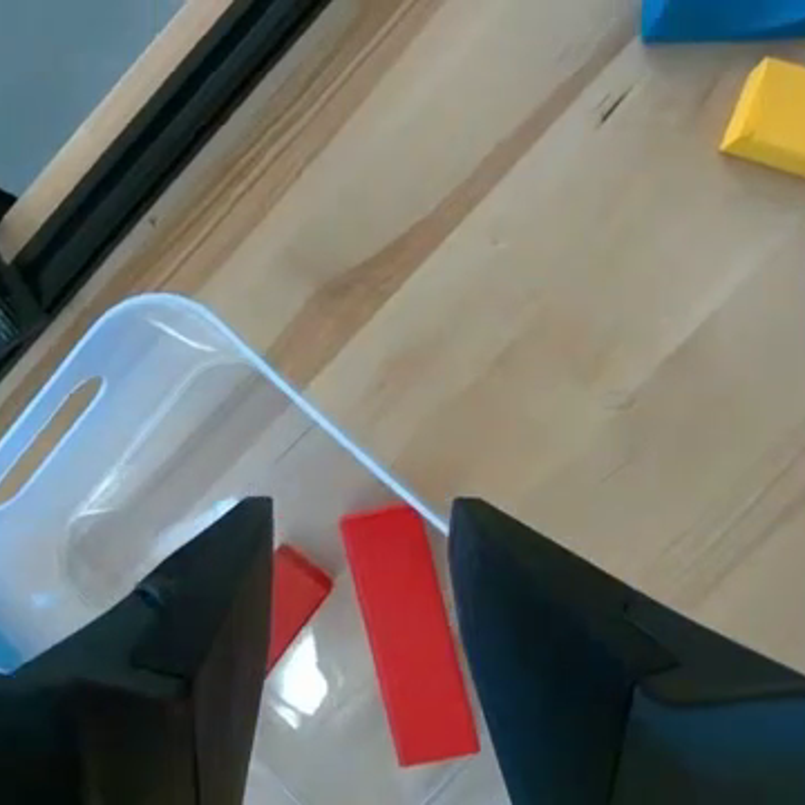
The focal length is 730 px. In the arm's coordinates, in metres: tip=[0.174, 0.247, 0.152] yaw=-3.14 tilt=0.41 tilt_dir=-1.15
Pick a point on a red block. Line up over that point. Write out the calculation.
Red block: pixel (383, 535)
Where the gripper would land: (413, 471)
Offset right in the image ≈ -0.010 m
Offset up in the image ≈ -0.021 m
Image right, in the arm's axes = (cos(yaw), sin(yaw)) = (cos(-3.14), sin(-3.14)) = (-1.000, -0.002)
Image up, in the arm's axes = (-sin(yaw), cos(yaw)) = (0.002, -1.000)
Move = offset right × image right + offset up × image up = -0.010 × (-1.000, -0.002) + (-0.021) × (0.002, -1.000) = (0.010, 0.021) m
New position = tip + move = (0.174, 0.247) + (0.010, 0.021) = (0.184, 0.268) m
Distance to move = √(0.010² + 0.021²) = 0.023 m
Already lined up (within 0.02 m)? 0.023 ≥ 0.02, so no
